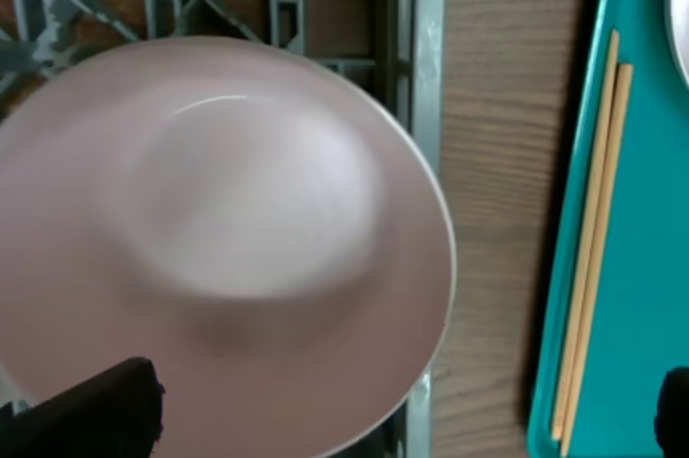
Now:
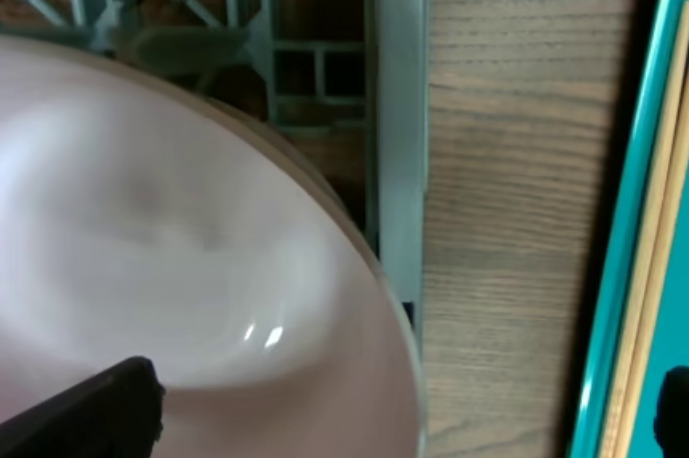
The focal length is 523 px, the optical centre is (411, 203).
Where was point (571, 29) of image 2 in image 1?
[529, 52]
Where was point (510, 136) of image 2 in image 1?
[484, 134]
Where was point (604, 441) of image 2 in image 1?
[561, 382]
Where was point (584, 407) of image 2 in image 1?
[544, 353]
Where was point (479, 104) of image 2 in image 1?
[460, 109]
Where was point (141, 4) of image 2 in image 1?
[198, 27]
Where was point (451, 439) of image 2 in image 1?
[437, 387]
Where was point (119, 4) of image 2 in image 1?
[185, 27]
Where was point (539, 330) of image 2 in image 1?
[508, 291]
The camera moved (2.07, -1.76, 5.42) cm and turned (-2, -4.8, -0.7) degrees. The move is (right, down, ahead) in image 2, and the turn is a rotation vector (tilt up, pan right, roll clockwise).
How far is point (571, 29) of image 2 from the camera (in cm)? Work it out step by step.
In image 1: (529, 52)
Lens distortion: small
Without the rotation = (529, 52) rotated by (2, 4.8, 0.7) degrees = (580, 30)
Parallax in x = 580 - 571 = 9 px, too small to triangulate
Depth by eye ≈ 19.8 cm
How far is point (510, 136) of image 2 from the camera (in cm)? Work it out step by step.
In image 1: (484, 134)
Lens distortion: small
Without the rotation = (484, 134) rotated by (2, 4.8, 0.7) degrees = (531, 115)
Parallax in x = 531 - 510 = 21 px
Pixels from centre = 531 - 411 = 120 px
Depth = (focal length · move right - pixels from centre · move ahead) / parallax = (523 · 2.07 - 120 · 5.42) / 21 = (1082.61 - 650.4) / 21 = 432.21 / 21 = 20.6 cm
